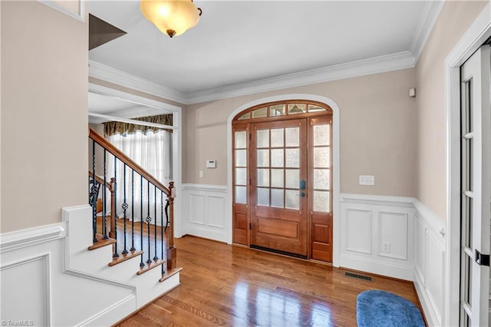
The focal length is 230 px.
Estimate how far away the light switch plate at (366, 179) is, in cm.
296.7
